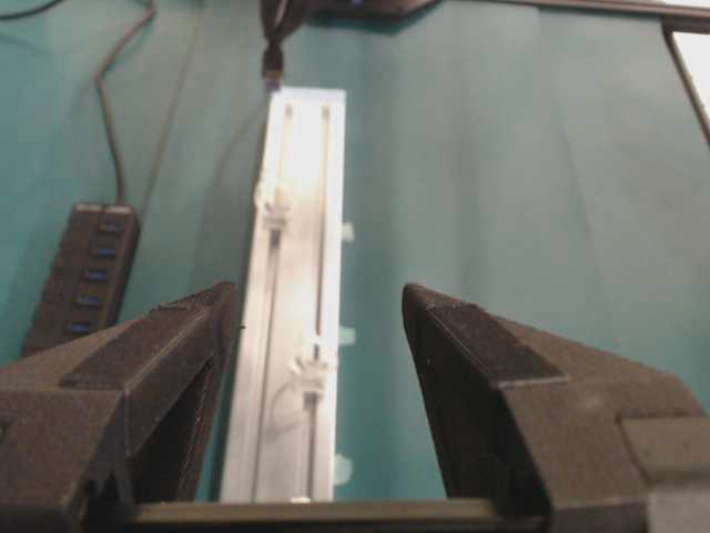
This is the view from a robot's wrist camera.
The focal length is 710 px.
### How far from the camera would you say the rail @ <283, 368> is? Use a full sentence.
The distance between the camera and the rail @ <283, 368> comes out to 426 mm.

